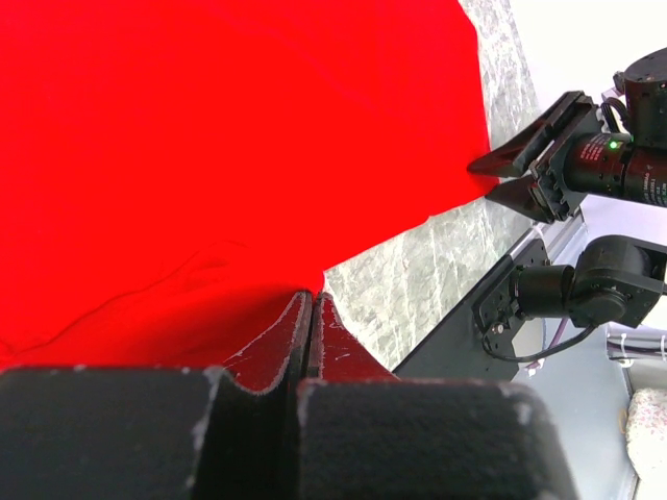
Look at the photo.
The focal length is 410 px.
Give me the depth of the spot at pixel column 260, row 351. 0.089 m
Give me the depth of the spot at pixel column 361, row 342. 0.339 m
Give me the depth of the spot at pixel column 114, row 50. 0.228 m
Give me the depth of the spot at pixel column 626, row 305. 0.395 m
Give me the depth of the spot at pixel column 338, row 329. 0.104 m
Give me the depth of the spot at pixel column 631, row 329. 0.697 m
